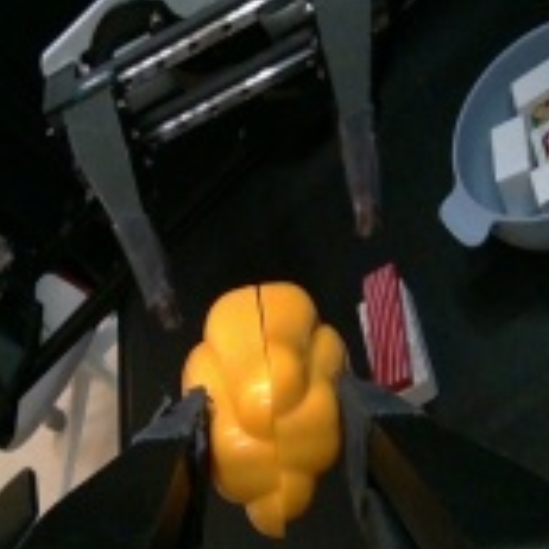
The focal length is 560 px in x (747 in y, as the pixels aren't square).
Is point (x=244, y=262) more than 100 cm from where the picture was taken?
no
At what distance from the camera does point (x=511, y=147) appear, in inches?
about 14.5 in
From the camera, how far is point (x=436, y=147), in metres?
about 0.469 m
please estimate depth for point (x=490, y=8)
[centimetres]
about 50.3 cm
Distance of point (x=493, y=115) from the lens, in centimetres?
about 40.0 cm
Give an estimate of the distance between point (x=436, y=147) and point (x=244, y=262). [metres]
about 0.195 m
